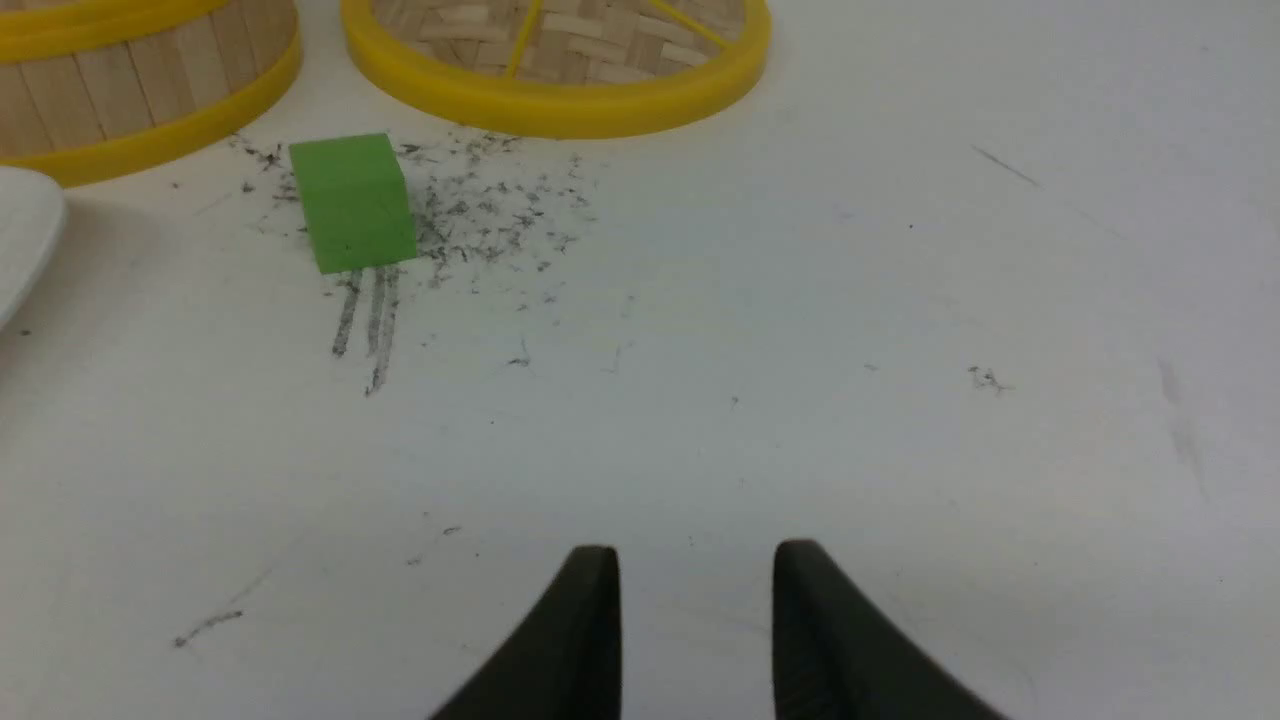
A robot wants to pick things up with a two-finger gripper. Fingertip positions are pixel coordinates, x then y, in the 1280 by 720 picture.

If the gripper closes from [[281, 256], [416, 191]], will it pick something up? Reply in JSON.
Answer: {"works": true}

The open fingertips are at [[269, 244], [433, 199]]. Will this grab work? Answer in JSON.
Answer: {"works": true}

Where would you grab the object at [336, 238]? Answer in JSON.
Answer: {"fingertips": [[274, 235], [434, 213]]}

